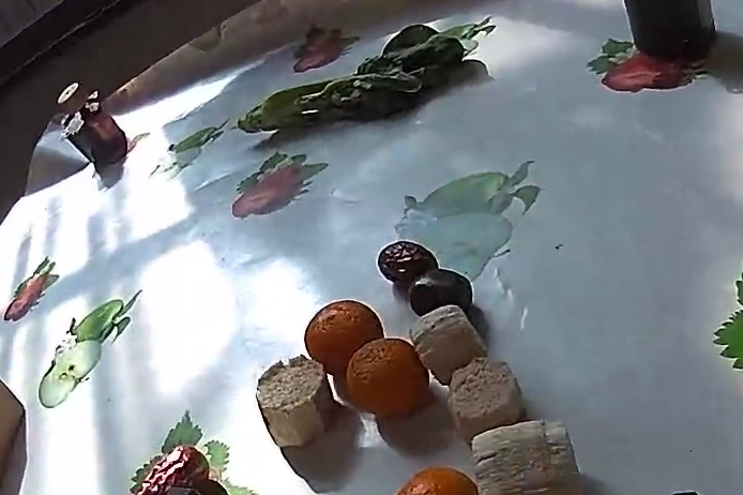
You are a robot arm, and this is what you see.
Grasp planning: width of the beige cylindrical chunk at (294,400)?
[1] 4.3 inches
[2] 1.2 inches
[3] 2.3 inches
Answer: [2] 1.2 inches
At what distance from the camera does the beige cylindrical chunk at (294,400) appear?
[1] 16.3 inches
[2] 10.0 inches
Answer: [2] 10.0 inches
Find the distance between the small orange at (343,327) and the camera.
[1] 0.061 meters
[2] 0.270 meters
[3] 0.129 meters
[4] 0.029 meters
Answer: [2] 0.270 meters
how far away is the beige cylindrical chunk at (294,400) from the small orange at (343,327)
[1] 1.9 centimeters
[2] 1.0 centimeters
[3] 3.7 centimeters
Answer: [3] 3.7 centimeters
